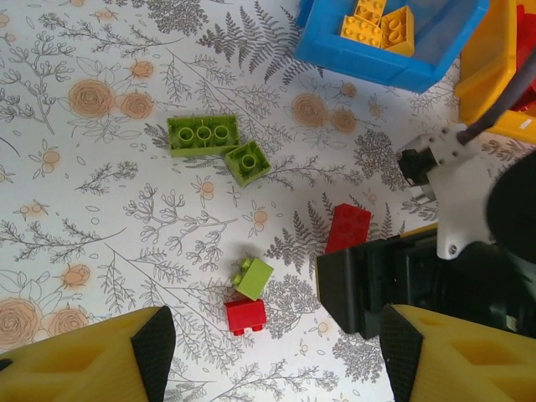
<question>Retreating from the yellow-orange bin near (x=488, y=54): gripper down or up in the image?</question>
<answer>down</answer>
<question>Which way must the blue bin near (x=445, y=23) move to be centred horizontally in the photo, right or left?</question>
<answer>left</answer>
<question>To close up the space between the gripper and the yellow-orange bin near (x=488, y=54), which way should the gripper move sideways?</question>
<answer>right</answer>
